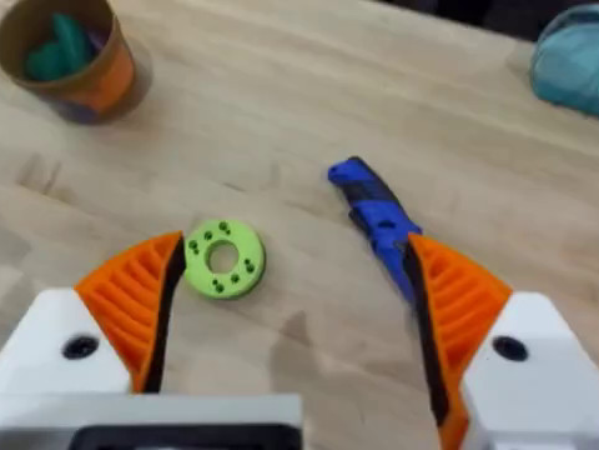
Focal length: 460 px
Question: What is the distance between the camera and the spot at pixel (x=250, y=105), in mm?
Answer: The range from the camera to the spot at pixel (x=250, y=105) is 570 mm.

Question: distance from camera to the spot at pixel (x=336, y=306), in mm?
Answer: The spot at pixel (x=336, y=306) appears at a camera distance of 493 mm.

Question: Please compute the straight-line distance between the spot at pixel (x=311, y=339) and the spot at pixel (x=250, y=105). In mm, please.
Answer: The distance of the spot at pixel (x=311, y=339) from the spot at pixel (x=250, y=105) is about 294 mm.

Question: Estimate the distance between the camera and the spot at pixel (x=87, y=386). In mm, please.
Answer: The picture puts the spot at pixel (x=87, y=386) at a depth of 112 mm.

